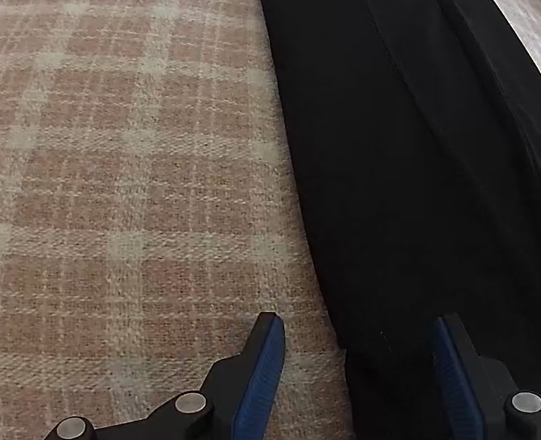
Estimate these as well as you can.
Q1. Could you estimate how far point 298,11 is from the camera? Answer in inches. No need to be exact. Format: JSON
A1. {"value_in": 8}

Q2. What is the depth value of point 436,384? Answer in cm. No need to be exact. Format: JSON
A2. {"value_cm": 12}

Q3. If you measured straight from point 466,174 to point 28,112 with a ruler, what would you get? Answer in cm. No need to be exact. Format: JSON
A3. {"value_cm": 19}

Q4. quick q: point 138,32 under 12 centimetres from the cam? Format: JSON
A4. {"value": false}

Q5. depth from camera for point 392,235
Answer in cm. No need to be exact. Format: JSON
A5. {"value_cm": 15}

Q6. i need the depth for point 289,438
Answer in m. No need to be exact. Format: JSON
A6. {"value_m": 0.11}

